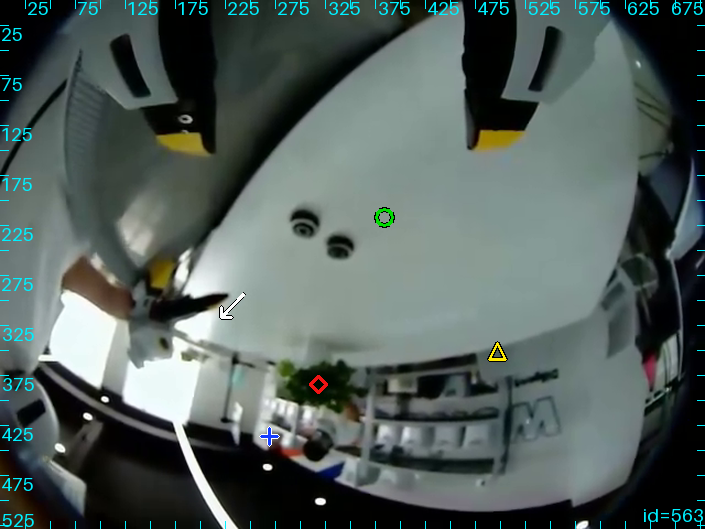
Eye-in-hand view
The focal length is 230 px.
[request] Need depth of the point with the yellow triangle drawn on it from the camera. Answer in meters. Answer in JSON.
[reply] {"value_m": 1.03}
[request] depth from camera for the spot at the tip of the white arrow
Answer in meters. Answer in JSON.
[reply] {"value_m": 0.87}
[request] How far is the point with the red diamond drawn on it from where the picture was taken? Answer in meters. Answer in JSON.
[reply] {"value_m": 0.83}
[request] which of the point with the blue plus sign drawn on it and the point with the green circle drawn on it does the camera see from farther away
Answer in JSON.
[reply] {"value": "point with the blue plus sign drawn on it"}
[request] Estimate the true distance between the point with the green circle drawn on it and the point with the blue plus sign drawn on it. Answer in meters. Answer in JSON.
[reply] {"value_m": 4.77}
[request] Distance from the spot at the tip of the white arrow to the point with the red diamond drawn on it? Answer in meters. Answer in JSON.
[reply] {"value_m": 0.48}
